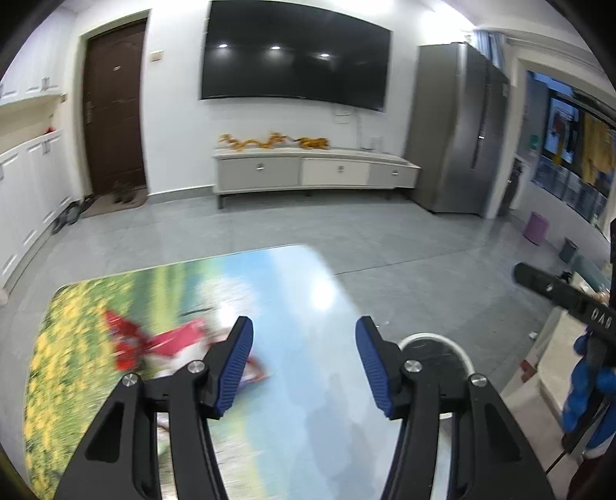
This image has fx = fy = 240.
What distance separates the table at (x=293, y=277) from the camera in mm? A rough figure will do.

399 mm.

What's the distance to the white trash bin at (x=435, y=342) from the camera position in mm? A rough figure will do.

545 mm.

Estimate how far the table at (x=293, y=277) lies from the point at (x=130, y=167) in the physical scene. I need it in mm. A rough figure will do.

2520 mm.

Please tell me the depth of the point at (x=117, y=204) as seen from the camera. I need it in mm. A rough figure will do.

1661 mm.

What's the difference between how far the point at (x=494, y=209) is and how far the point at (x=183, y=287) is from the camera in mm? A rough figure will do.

1840 mm.

